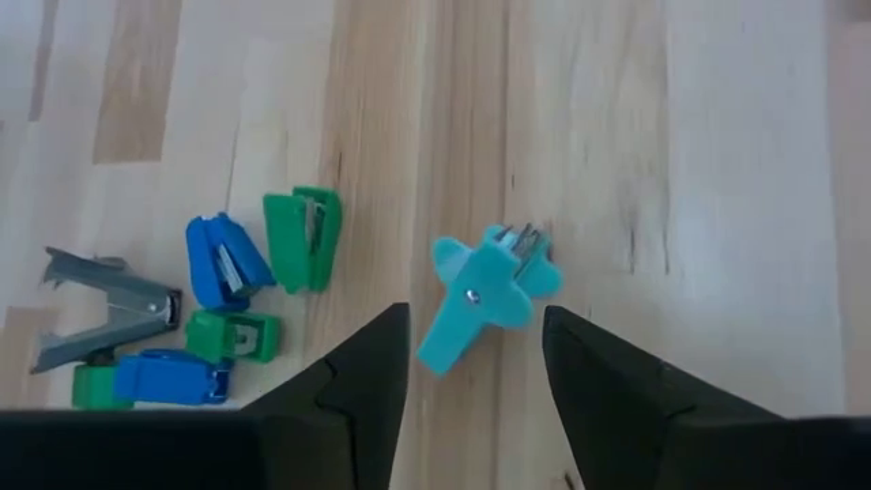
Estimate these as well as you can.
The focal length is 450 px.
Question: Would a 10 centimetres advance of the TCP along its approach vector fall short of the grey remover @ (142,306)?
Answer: No

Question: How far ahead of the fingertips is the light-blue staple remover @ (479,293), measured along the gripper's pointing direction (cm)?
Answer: About 1.3 centimetres along the axis.

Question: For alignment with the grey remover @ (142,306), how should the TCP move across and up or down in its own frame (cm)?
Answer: Move 13.5 centimetres to the left and 3.4 centimetres down.

